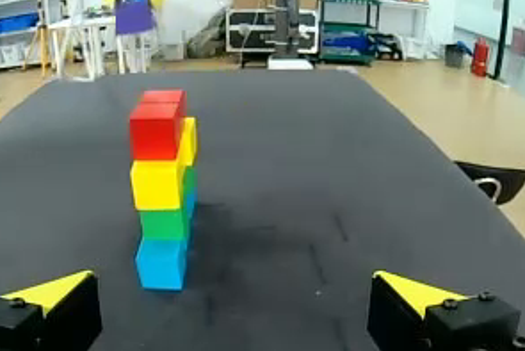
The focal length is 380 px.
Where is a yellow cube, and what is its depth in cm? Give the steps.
Position in the image: (155, 180)
Endpoints: (132, 184), (182, 184)
Span in the image = 182 - 132 = 50 px
True span ≈ 3.4 cm
Depth = focal length · true span / span in the image = 380 · 3.4 / 50 = 25.8 cm
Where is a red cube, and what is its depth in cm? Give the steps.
Position in the image: (155, 122)
Endpoints: (130, 130), (180, 130)
Span in the image = 180 - 130 = 50 px
True span ≈ 3.3 cm
Depth = focal length · true span / span in the image = 380 · 3.3 / 50 = 25.1 cm
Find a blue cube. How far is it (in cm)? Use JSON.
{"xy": [159, 257], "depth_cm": 24.7}
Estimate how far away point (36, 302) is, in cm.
7.4
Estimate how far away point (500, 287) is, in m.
0.24
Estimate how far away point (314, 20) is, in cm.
386.3
